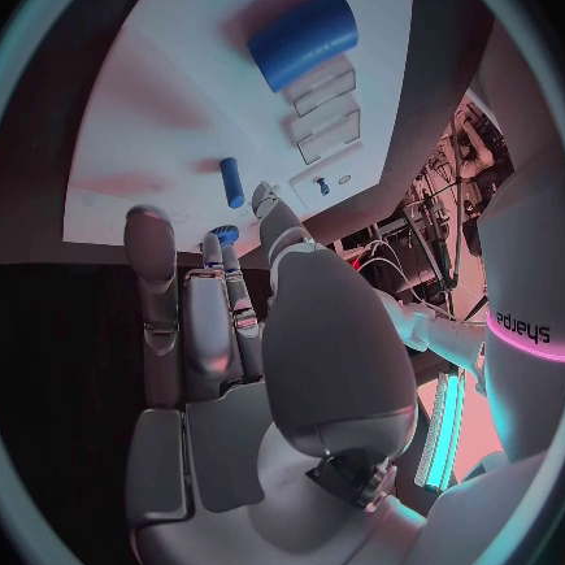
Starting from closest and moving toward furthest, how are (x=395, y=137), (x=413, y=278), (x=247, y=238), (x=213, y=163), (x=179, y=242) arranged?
1. (x=213, y=163)
2. (x=395, y=137)
3. (x=179, y=242)
4. (x=247, y=238)
5. (x=413, y=278)

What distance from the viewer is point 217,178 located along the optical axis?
0.578 feet

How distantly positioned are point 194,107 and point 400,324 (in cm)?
52.4

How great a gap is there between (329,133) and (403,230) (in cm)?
159.5

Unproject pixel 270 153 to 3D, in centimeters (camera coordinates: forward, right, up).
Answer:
(17.3, -1.2, 11.3)

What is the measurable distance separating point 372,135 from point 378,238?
1.26 meters

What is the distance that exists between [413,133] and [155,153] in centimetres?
34.6

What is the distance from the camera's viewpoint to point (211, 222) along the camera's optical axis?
25.6 centimetres

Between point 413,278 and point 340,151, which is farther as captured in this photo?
point 413,278

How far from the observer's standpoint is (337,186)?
279 millimetres

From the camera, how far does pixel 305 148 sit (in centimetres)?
15.5

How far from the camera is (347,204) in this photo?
0.40 metres

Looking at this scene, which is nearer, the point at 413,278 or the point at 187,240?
the point at 187,240

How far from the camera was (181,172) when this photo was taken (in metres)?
0.14

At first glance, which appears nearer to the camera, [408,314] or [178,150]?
[178,150]

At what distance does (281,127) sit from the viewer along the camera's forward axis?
0.473 ft

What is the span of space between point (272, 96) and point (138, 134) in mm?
109

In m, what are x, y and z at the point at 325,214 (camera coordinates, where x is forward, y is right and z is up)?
(0.413, 0.106, 0.133)

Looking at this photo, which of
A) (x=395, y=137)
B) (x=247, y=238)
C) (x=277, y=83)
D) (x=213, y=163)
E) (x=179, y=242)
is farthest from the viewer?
(x=247, y=238)

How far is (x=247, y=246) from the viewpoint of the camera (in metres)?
0.43

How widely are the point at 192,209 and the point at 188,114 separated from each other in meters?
0.12

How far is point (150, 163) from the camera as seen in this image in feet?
0.38

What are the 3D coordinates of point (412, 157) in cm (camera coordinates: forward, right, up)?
(26.2, 26.4, 19.8)
